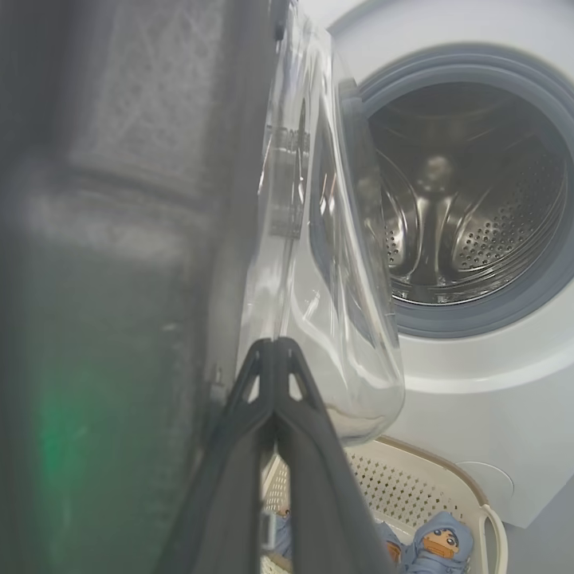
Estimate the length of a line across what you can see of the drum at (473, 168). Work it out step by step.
Physical span ~ 24.9 cm
Opposite edges: (464, 82), (487, 296)
Span in the image = sqrt((487 - 464)**2 + (296 - 82)**2) = 215 px
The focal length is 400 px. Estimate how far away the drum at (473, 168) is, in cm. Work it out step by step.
Depth = focal length * physical span / span in the image = 400 * 24.9 / 215 = 46.3 cm
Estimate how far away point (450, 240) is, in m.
0.493
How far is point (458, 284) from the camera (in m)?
0.503
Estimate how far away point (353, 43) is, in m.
0.367
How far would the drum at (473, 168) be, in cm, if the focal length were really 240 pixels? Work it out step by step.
Depth = focal length * physical span / span in the image = 240 * 24.9 / 215 = 27.8 cm
